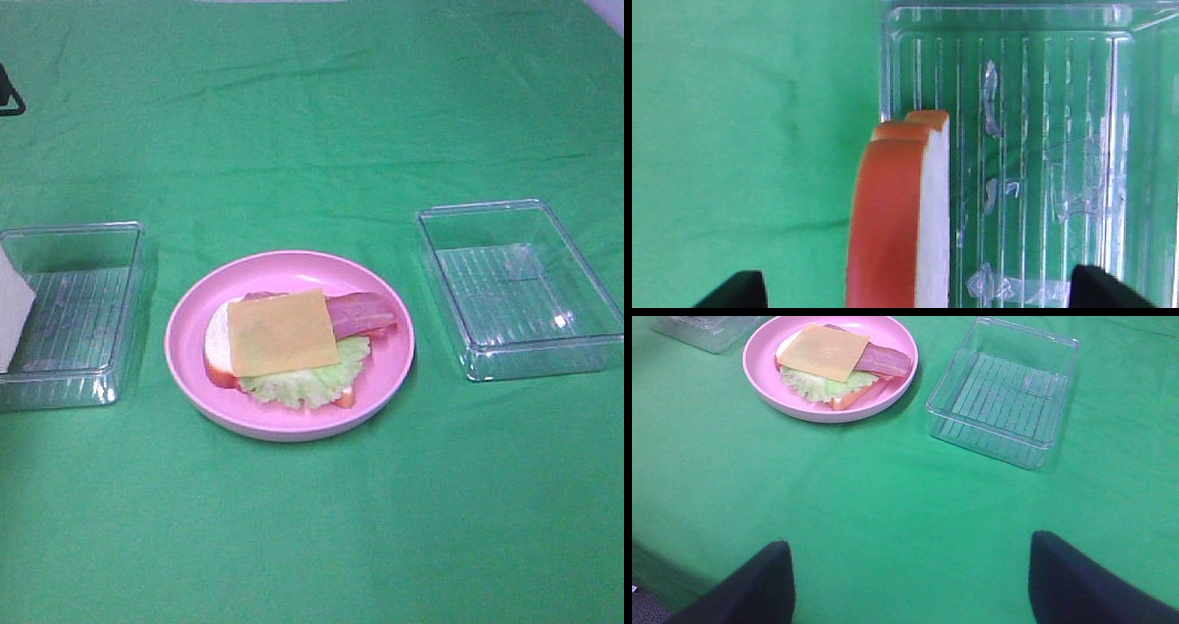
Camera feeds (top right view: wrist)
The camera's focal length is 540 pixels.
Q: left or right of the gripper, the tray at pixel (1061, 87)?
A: right
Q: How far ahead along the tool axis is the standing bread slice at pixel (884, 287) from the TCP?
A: 2.2 centimeters
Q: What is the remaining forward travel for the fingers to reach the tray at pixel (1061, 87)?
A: 17.0 centimeters
